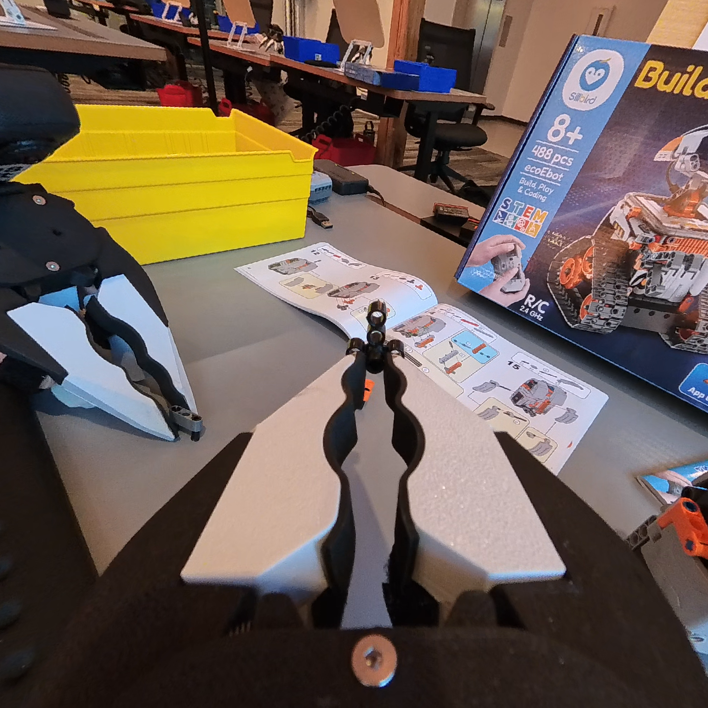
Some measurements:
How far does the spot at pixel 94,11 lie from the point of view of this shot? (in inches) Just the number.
201.0

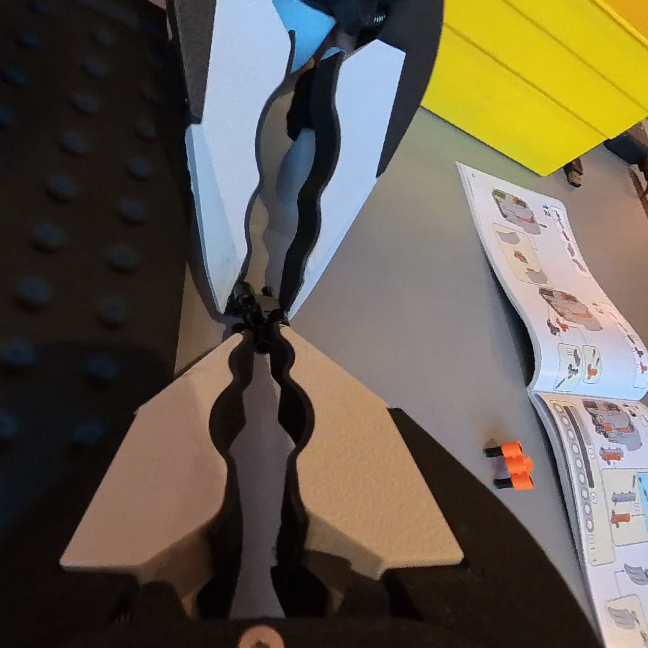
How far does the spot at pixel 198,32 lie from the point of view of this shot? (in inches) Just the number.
4.9

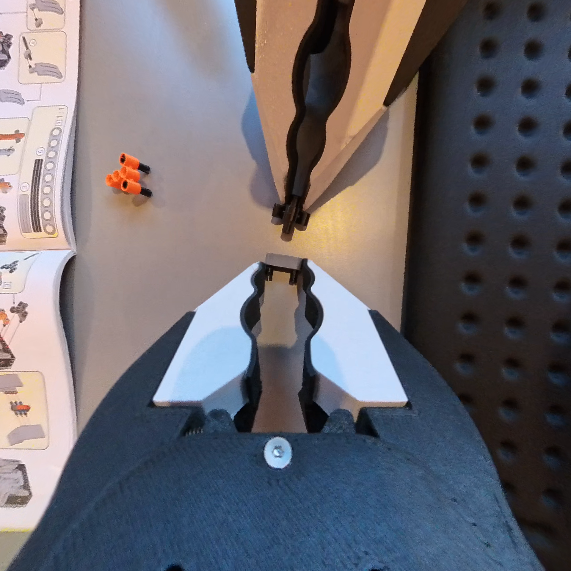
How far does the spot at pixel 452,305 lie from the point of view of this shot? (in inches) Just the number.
5.1

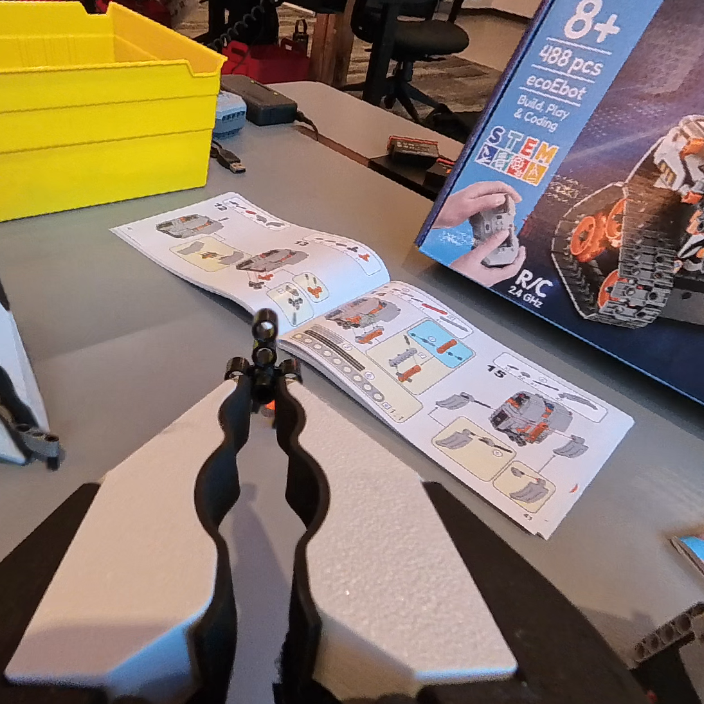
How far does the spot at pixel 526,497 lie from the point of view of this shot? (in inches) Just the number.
10.5

